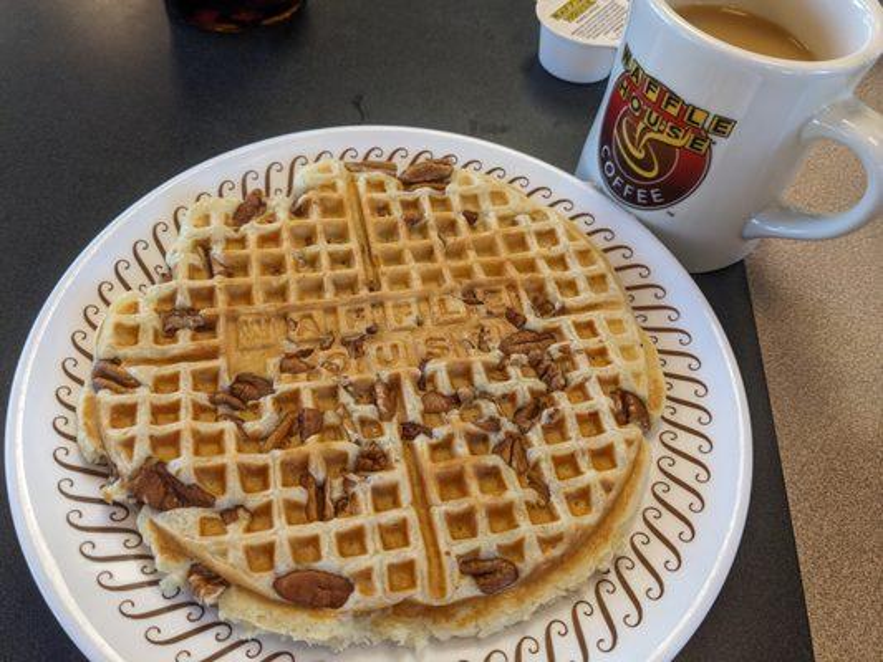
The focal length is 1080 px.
1. Estimate the camera's range to the waffle at (376, 404). Answer in a sentence.
I'd say 35.0 cm.
2. i need the depth for the pecan at (166, 489)
Answer in a sentence.
That's 32.5 cm.
3. How far into the scene is the spot at (156, 560), counting from the camera? Tell me briefly.
Roughly 31.5 cm from the viewpoint.
4. From the camera, how far is the spot at (651, 442)? Tell me briefly.
Estimated at 36.0 cm.
5. i need the depth for the spot at (204, 560)
Tell me briefly.
31.6 cm.
6. Find the distance between the spot at (499, 404) and the camera. Tell me briefly.
Roughly 35.6 cm.
